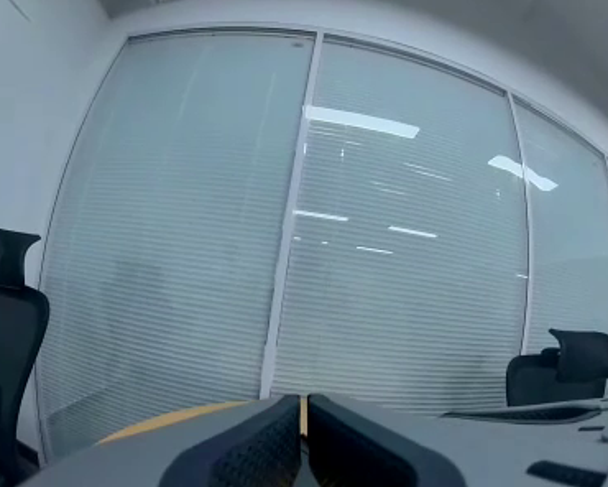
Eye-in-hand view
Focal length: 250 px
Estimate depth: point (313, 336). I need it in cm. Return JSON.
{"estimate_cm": 78.8}

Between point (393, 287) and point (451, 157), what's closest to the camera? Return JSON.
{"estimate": "point (393, 287)"}

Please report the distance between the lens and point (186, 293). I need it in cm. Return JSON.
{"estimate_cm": 79.5}

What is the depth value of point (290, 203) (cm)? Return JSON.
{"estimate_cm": 87.3}

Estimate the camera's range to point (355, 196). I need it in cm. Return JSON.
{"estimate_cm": 89.6}

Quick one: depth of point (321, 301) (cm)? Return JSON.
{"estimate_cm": 81.3}

